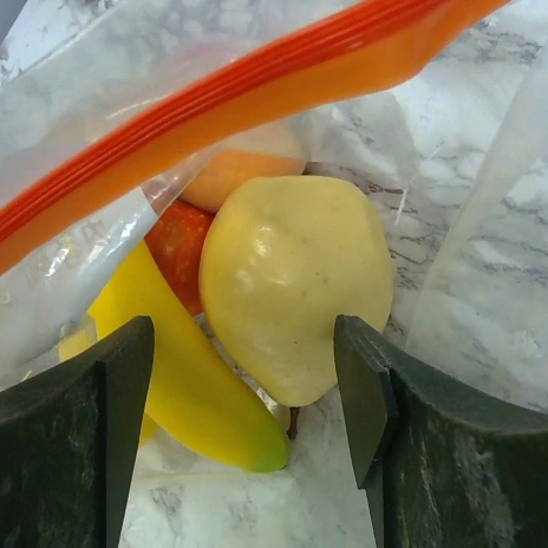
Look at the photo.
Input: If pixel size alone were used to judge real size, would that method underestimate or overestimate the orange strip near (223, 110) relative to the red-orange tomato near (176, 235)?
Output: overestimate
Input: If we cropped this photo down to only its right half, would the red-orange tomato near (176, 235) still be in it?
Output: no
Input: If a robot cleared objects in order of distance from the camera, farthest first, would the orange strip near (223, 110) be cleared before the red-orange tomato near (176, 235)?
Output: no
